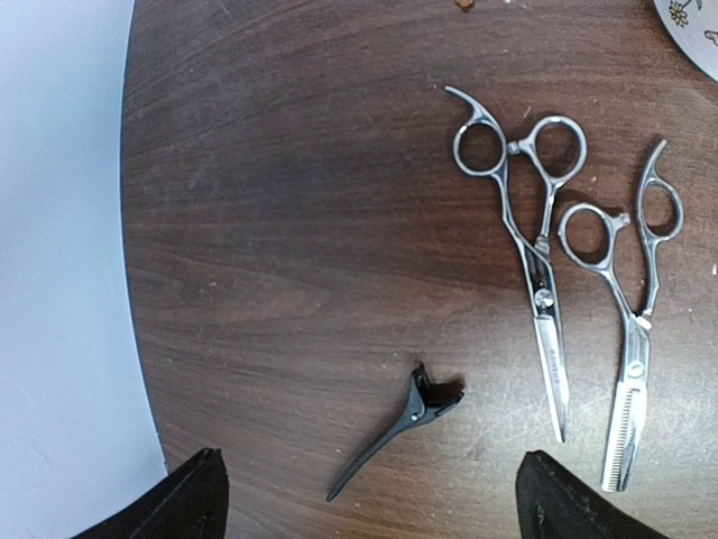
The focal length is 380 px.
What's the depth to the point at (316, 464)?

That's 8.3 inches.

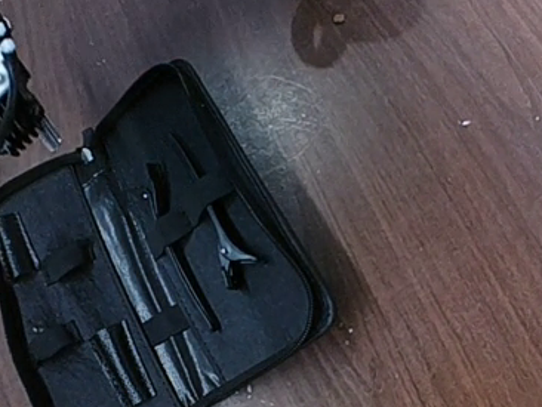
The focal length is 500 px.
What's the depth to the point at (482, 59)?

That's 13.3 inches.

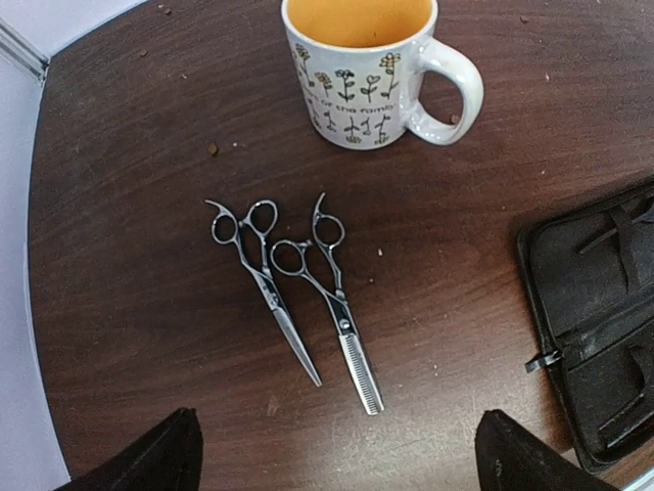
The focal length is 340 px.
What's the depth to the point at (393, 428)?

That's 9.1 inches.

